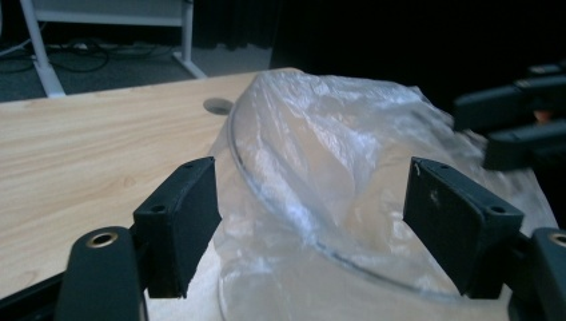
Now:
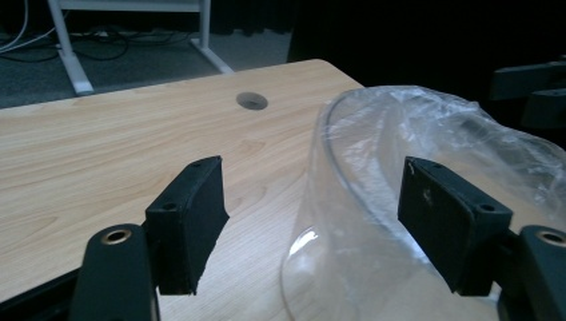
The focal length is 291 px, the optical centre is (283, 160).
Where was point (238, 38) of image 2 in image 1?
[221, 52]
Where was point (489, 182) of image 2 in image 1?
hidden
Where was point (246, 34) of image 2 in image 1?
[229, 48]
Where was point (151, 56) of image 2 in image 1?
[132, 69]
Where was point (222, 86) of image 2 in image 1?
[189, 91]
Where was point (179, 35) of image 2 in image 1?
[161, 49]
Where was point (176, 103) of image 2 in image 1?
[139, 107]
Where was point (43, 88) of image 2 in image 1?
[14, 100]
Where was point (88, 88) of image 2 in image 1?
hidden
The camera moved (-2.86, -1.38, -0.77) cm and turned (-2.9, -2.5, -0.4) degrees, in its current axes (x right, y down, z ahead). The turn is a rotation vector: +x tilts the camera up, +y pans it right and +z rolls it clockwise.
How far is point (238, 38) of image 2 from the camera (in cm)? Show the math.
Match in image 1: (221, 52)
Lens distortion: small
With the camera's turn undone = (221, 52) rotated by (2.9, 2.5, 0.4) degrees = (234, 35)
Shift in x = 234 - 238 = -4 px, too small to triangulate
Estimated depth ≈ 223.3 cm
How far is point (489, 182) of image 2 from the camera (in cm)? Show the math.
Match in image 1: hidden, so can't triangulate
Estimated depth ≈ 19.7 cm
